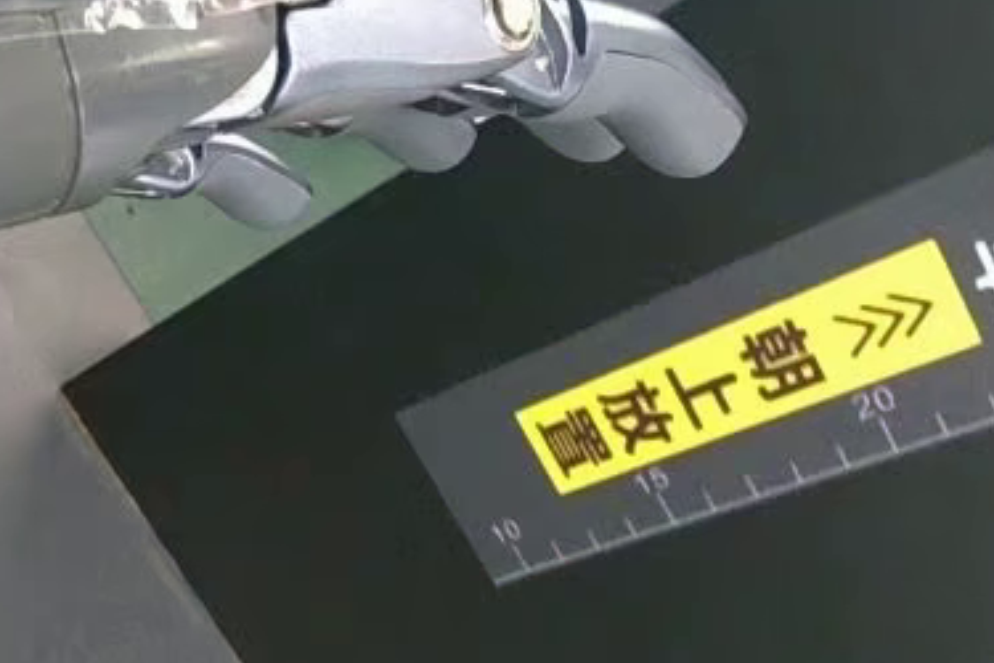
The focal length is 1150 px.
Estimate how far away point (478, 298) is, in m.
0.218
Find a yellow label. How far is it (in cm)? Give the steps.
Location: (873, 324)
Edge pixels: (534, 450), (959, 291)
Size in the image = √((959 − 534)² + (450 − 291)²) = 454 px
Physical size ≈ 8.1 cm
Depth = focal length × physical size / size in the image = 1150 × 8.1 / 454 = 20.5 cm
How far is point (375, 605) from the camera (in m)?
0.260
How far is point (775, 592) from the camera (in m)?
0.215
